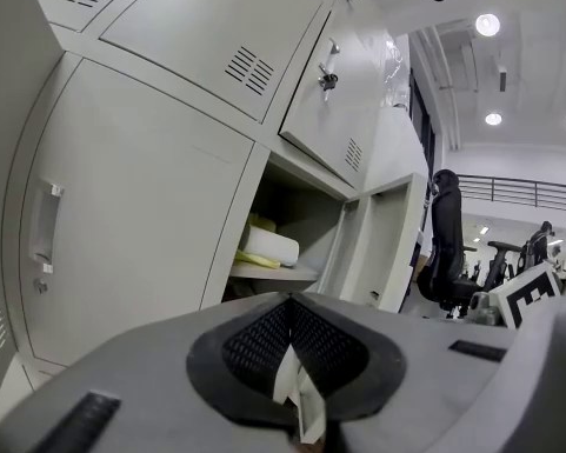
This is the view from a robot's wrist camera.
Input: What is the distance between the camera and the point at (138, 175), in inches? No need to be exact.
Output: It's 7 in away.
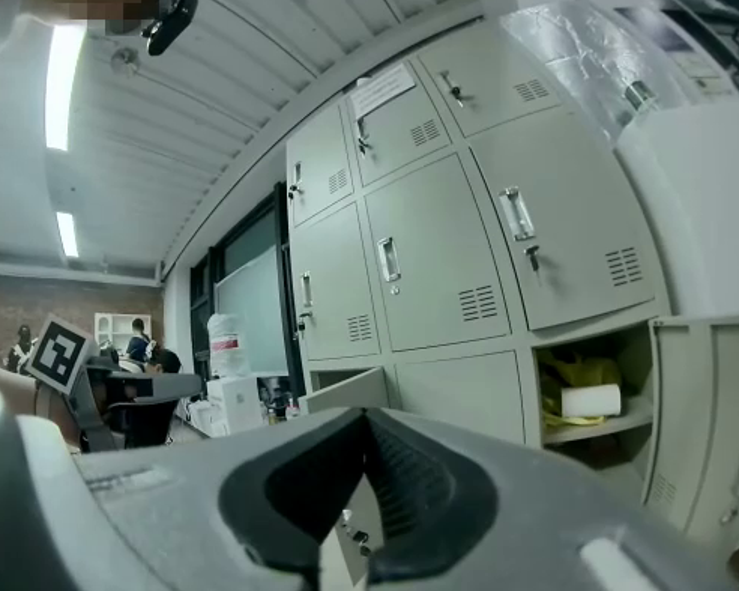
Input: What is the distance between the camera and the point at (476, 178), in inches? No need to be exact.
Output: It's 17 in away.
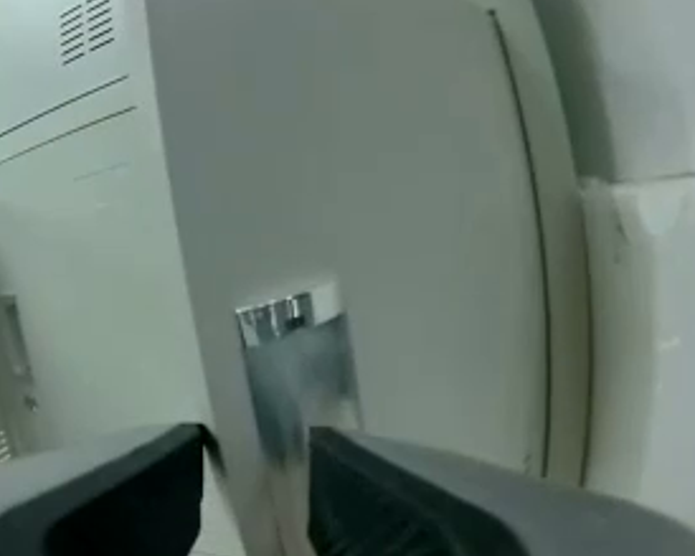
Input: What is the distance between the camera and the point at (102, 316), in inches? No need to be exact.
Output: It's 12 in away.
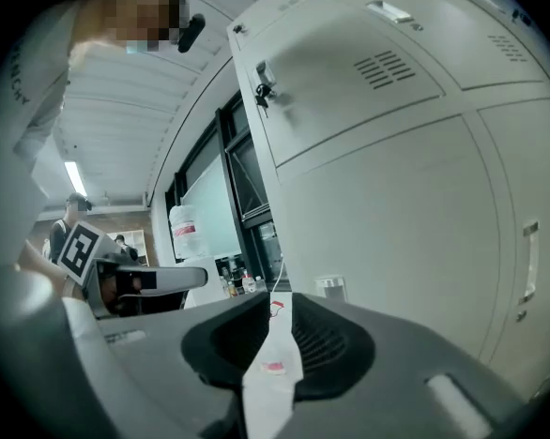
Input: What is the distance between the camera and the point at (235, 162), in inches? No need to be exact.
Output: It's 57 in away.
